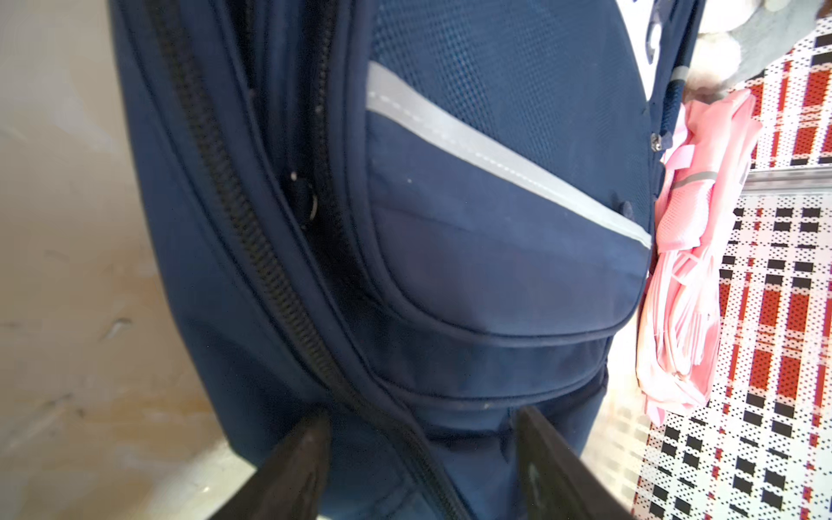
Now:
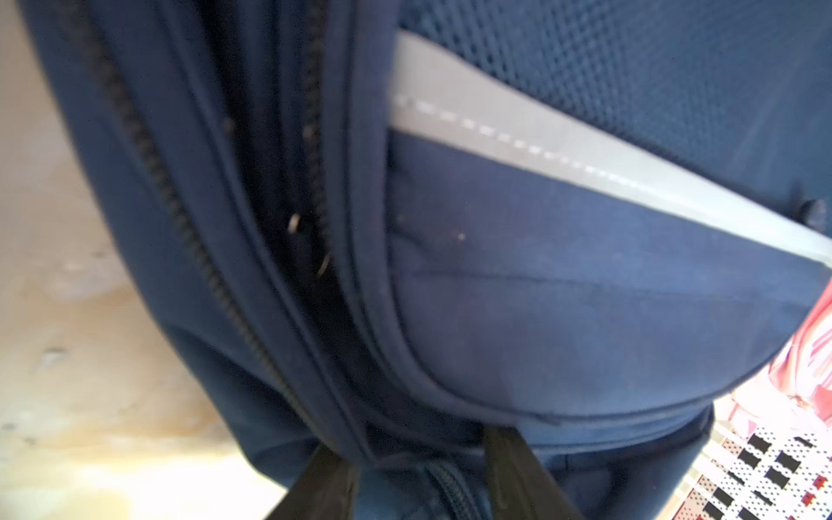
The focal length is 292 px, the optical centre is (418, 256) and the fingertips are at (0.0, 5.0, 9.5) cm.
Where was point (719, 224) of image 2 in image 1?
[566, 205]
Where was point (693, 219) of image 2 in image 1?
[549, 199]
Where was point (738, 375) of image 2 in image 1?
[611, 322]
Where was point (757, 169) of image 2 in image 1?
[584, 176]
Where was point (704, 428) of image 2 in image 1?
[602, 383]
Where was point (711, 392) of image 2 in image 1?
[593, 329]
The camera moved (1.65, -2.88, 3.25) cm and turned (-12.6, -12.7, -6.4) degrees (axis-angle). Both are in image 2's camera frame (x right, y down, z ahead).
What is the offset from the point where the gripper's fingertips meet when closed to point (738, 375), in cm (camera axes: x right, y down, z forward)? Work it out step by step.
Same point in image 1: (611, 322)
Lens distortion: small
Corrected for the turn = (611, 322) rotated by (12.6, 12.7, 6.4) degrees = (705, 291)
Disparity in y = 291 - 375 = -84 px
Pixels from centre = 291 - 256 = 35 px
Depth = (focal length × move down - pixels from centre × move ahead) / disparity = (292 × (-2.88) - 35 × 3.25) / (-84) = (-840.96 - 113.75) / (-84) = -954.71 / (-84) = 11.4 cm
Right of the camera ≈ 12.6 cm
Down from the camera ≈ 4.4 cm
From the fingertips = (right, down, depth) - fingertips = (12.6, 4.4, 11.4) - (0.0, 5.0, 9.5) = (12.6, -0.6, 1.9) cm
Between the fingers? no
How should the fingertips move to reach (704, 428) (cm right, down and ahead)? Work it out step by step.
Same point in image 1: (602, 383)
Lens distortion: small
Corrected for the turn = (602, 383) rotated by (12.6, 12.7, 6.4) degrees = (673, 352)
Disparity in y = 352 - 428 = -76 px
Pixels from centre = 352 - 256 = 96 px
Depth = (focal length × move down - pixels from centre × move ahead) / disparity = (292 × (-2.88) - 96 × 3.25) / (-76) = (-840.96 - 312) / (-76) = -1152.96 / (-76) = 15.2 cm
Right of the camera ≈ 14.9 cm
Down from the camera ≈ 8.5 cm
From the fingertips = (right, down, depth) - fingertips = (14.9, 8.5, 15.2) - (0.0, 5.0, 9.5) = (14.9, 3.5, 5.7) cm
Between the fingers? no
